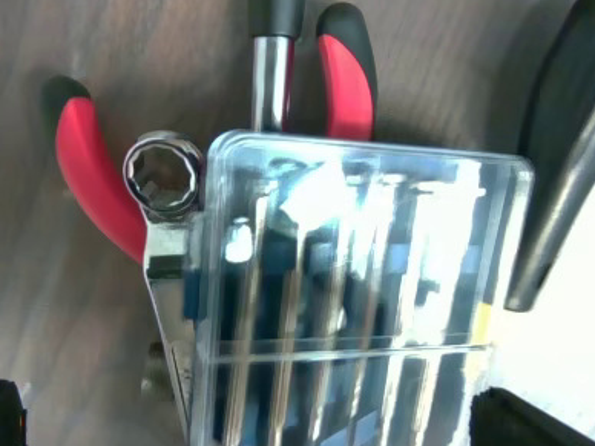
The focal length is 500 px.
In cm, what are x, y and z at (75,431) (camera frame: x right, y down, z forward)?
(-7.3, 6.9, 15.6)

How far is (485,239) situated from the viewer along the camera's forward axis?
0.372ft

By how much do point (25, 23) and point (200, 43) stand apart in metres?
0.046

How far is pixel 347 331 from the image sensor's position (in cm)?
10.8

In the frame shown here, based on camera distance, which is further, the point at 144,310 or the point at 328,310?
the point at 144,310

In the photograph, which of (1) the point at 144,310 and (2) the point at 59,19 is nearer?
(2) the point at 59,19

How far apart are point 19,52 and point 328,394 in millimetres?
117

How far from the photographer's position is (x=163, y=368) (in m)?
0.147

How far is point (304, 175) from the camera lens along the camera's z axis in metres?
0.097

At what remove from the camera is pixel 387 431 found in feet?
0.386

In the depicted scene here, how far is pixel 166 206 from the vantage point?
0.105 metres

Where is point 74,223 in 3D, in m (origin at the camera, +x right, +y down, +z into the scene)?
(-0.065, 0.000, 0.138)

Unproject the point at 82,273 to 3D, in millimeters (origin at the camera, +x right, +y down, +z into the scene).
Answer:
(-64, 15, 142)

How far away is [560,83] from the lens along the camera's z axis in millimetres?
118

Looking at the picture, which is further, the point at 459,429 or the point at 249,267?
the point at 459,429

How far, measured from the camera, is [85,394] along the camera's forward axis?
15.3cm

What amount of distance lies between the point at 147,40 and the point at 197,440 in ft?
0.322

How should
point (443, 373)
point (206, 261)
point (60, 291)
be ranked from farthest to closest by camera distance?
point (60, 291), point (443, 373), point (206, 261)

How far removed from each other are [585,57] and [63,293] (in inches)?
5.79

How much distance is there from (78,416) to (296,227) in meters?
0.109

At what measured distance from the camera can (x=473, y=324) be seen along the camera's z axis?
0.117m

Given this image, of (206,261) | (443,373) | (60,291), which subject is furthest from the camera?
(60,291)

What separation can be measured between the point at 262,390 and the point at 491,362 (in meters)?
0.082
